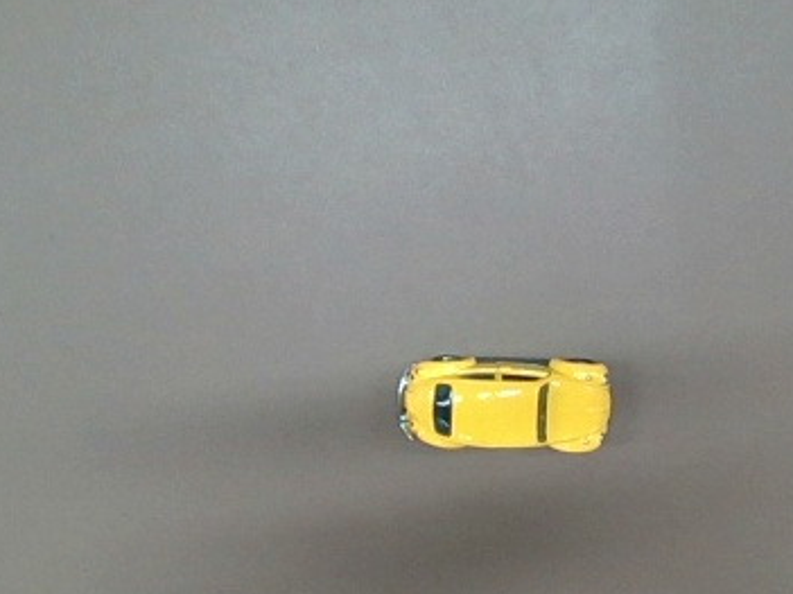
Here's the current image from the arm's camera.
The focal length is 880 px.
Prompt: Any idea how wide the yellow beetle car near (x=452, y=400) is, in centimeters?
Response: My estimate is 4.5 centimeters.

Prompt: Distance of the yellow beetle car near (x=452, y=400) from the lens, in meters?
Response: Approximately 0.435 meters.

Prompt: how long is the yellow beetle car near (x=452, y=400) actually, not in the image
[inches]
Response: That's around 4.2 inches.

